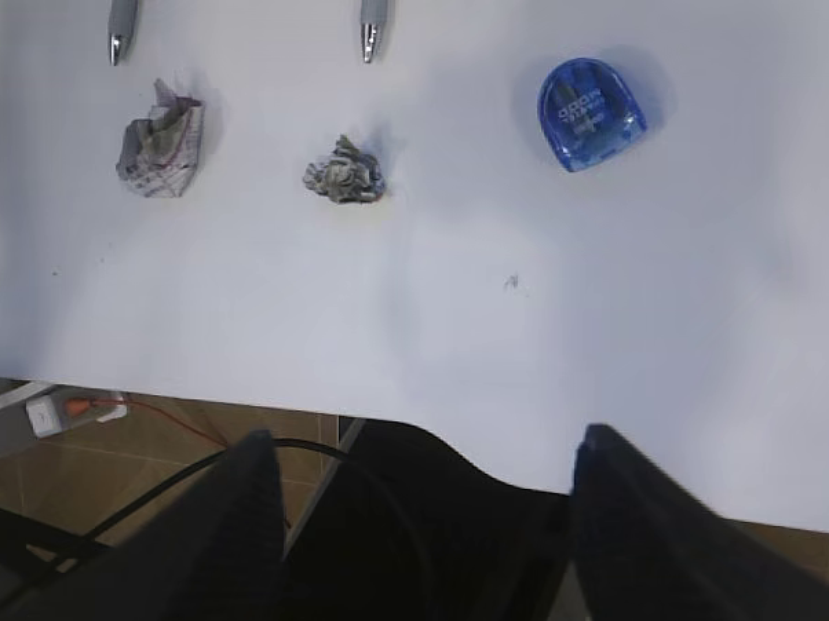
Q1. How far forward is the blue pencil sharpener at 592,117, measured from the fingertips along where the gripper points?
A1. 17.1 centimeters

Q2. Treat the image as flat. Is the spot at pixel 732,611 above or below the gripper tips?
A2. Below

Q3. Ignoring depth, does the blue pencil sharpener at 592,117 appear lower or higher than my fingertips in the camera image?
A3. Higher

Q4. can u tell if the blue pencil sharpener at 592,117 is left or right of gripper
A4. Right

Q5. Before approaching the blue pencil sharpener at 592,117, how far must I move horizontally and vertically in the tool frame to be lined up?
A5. Right 7.1 centimeters, up 3.0 centimeters

